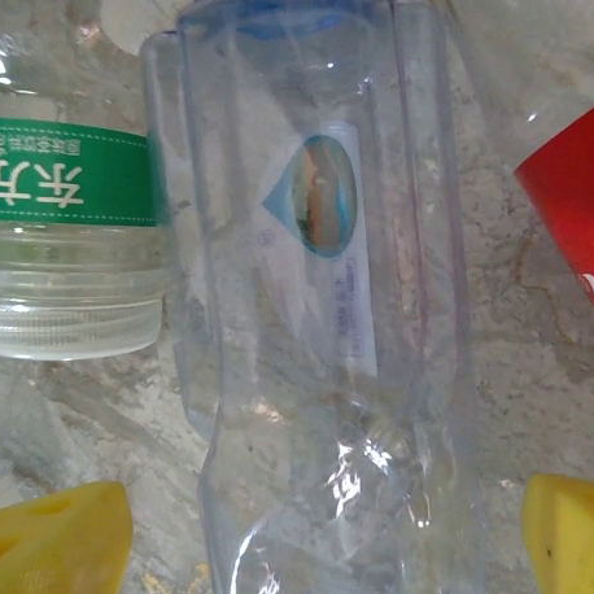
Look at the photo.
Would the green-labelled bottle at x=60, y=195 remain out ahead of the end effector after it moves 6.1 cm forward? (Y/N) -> N
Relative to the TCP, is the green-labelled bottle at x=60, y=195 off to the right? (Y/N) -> N
